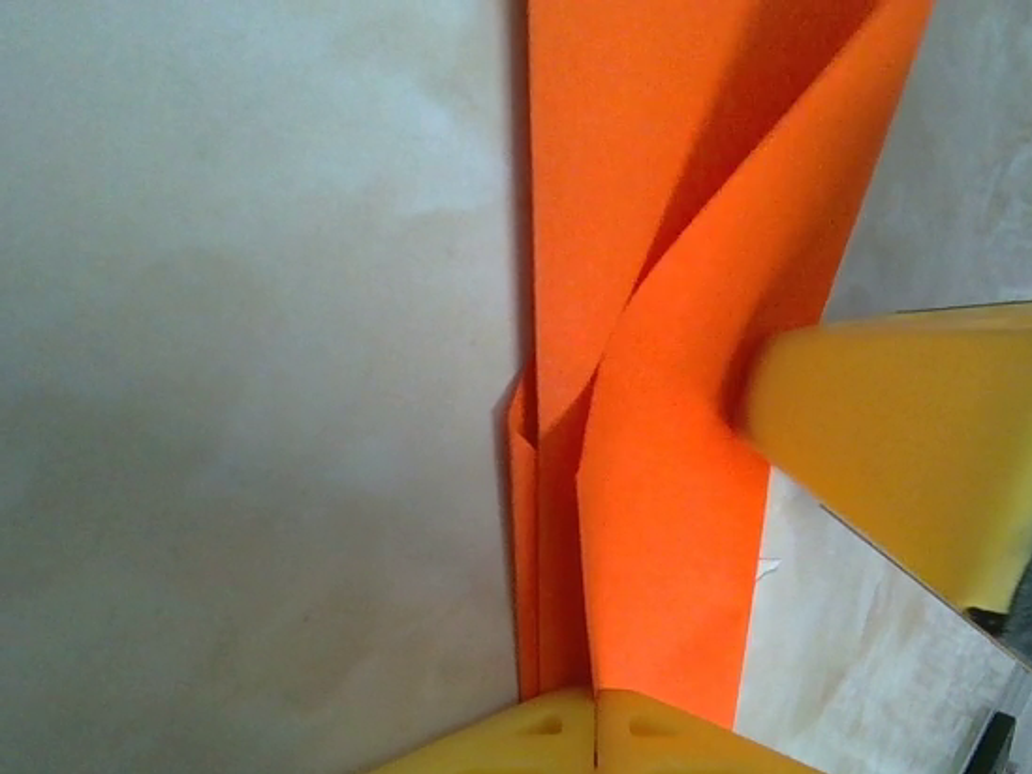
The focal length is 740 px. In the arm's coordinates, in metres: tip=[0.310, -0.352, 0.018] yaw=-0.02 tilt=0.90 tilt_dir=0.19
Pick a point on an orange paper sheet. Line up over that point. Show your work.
Orange paper sheet: at (707, 136)
Going straight down, the gripper lands at: (571, 714)
Gap right in the picture ≈ 0.017 m
Gap up in the picture ≈ 0.071 m
Picture right, in the arm's axes = (cos(yaw), sin(yaw)) = (cos(-0.02), sin(-0.02)) = (1.000, -0.020)
Picture up, in the arm's axes = (-sin(yaw), cos(yaw)) = (0.020, 1.000)
Move = gap right * picture right + gap up * picture up = 0.017 * (1.000, -0.020) + 0.071 * (0.020, 1.000) = (0.018, 0.071) m
Goal = tip + move = (0.310, -0.352) + (0.018, 0.071) = (0.328, -0.281) m
Length of the move = sqrt(0.018^2 + 0.071^2) = 0.073 m
Lined up before the move (within 0.02 m)? 0.073 >= 0.02, so no
